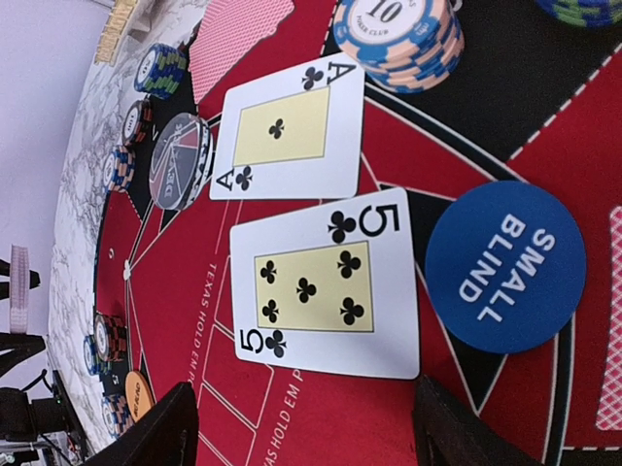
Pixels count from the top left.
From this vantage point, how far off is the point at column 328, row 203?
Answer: I'd say 0.125 meters.
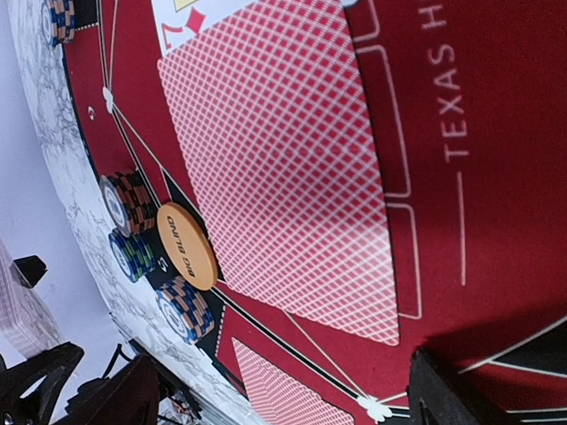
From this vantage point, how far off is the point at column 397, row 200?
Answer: I'd say 0.080 meters.
